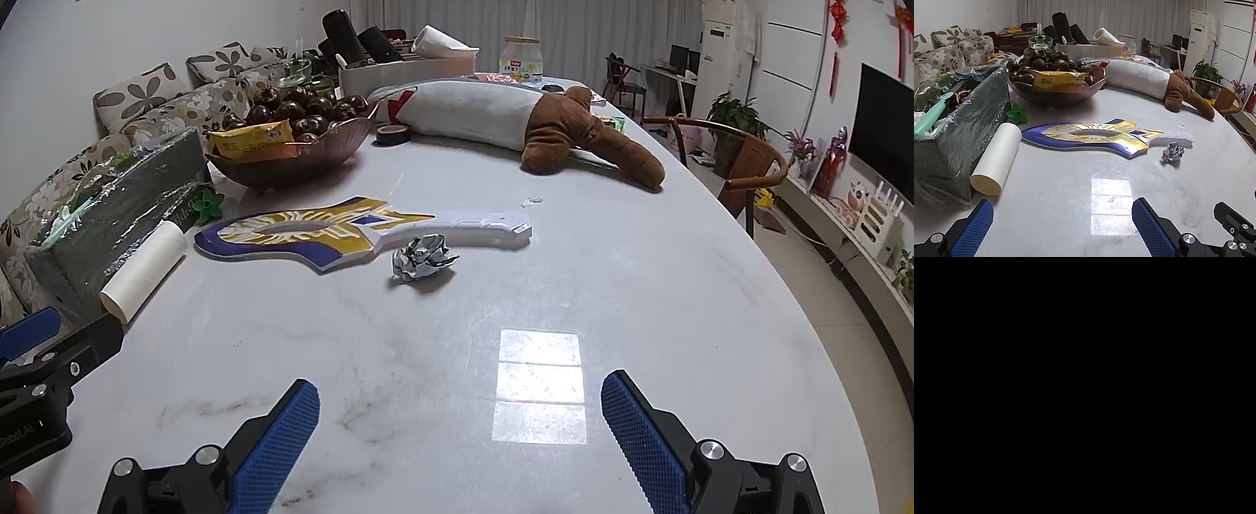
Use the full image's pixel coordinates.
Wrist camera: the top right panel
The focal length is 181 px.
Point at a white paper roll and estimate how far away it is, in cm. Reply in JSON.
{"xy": [996, 158], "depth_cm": 20.1}
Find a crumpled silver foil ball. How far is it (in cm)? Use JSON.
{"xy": [1172, 151], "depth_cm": 24.9}
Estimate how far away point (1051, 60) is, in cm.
35.8
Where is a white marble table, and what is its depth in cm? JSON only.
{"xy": [1062, 256], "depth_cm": 15.2}
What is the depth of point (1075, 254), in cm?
15.3
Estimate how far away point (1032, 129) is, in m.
0.291
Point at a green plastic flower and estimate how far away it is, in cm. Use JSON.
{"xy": [1017, 113], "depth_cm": 31.5}
